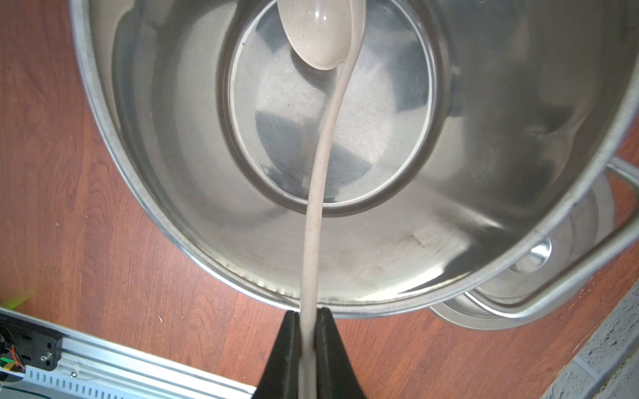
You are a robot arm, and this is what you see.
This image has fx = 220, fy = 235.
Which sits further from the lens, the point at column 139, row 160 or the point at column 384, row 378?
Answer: The point at column 384, row 378.
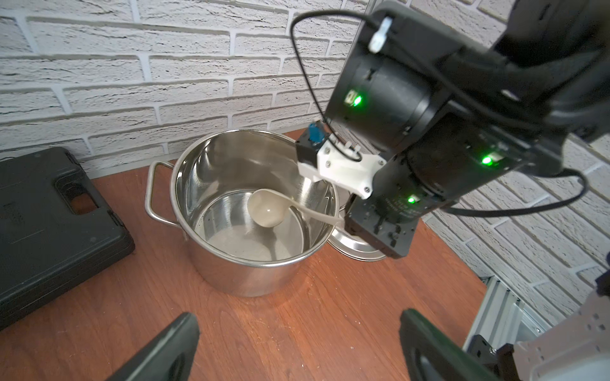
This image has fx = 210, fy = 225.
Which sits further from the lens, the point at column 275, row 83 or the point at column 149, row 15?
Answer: The point at column 275, row 83.
